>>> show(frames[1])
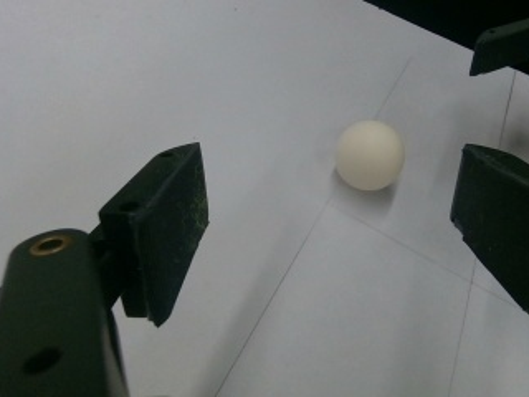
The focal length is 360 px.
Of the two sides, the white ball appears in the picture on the right.
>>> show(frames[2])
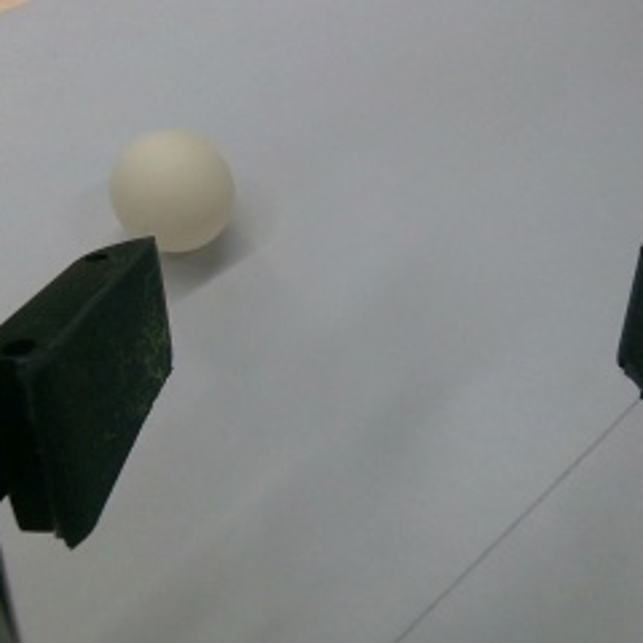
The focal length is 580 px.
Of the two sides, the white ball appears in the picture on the left.
